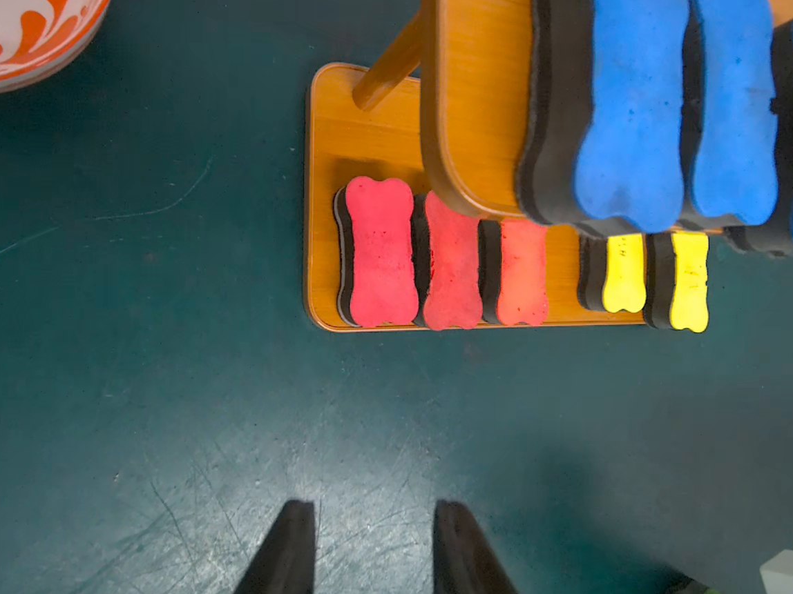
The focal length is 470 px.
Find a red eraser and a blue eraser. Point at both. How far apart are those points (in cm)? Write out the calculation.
Red eraser: at (371, 207), depth ~ 23.3 cm
Blue eraser: at (731, 167), depth ~ 12.8 cm
Difference across the image ~ 10.0 cm
Depth difference = 23.3 - 12.8 = 10.5 cm
Total distance = sqrt(difference across the image**2 + depth difference**2) = sqrt(10.0**2 + 10.5**2) = 14.5 cm
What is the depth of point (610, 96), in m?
0.111
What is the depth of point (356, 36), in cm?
26.3
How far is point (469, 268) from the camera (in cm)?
24.8
